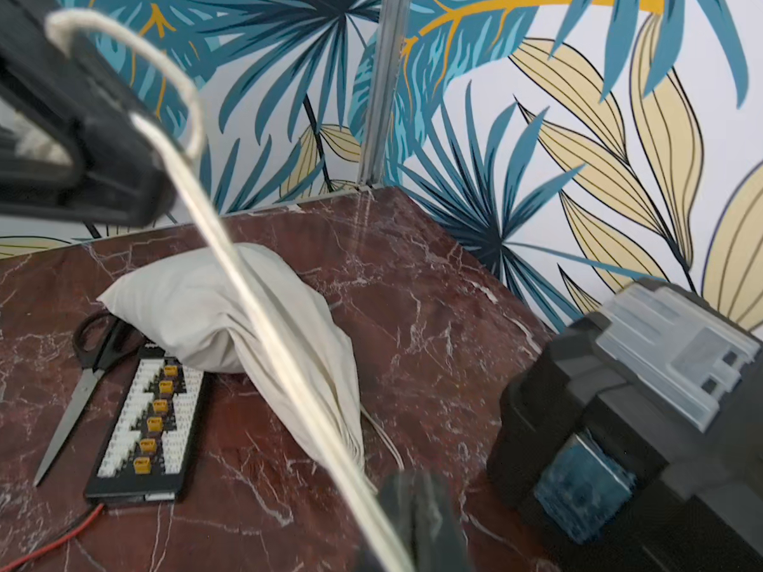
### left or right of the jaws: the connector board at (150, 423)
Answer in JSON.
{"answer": "left"}

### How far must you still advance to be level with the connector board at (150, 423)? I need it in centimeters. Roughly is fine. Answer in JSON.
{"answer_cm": 20}

